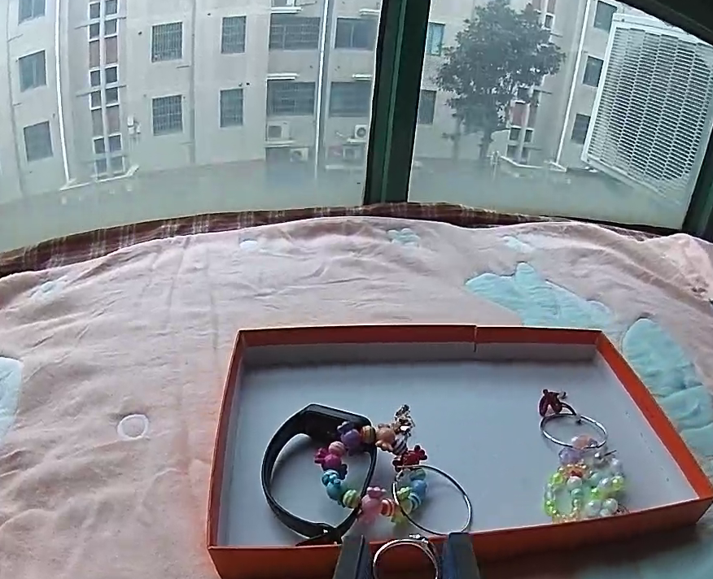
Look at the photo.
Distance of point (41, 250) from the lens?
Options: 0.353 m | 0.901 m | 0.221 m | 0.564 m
0.564 m
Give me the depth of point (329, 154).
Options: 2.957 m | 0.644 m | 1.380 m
0.644 m
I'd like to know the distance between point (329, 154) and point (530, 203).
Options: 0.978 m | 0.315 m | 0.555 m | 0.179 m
0.315 m
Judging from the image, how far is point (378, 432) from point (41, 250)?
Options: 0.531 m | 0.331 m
0.531 m
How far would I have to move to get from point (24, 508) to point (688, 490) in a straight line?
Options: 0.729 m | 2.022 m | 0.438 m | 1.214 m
0.438 m
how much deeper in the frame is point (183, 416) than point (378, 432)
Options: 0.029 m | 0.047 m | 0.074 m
0.047 m
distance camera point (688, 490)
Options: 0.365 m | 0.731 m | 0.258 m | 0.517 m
0.258 m
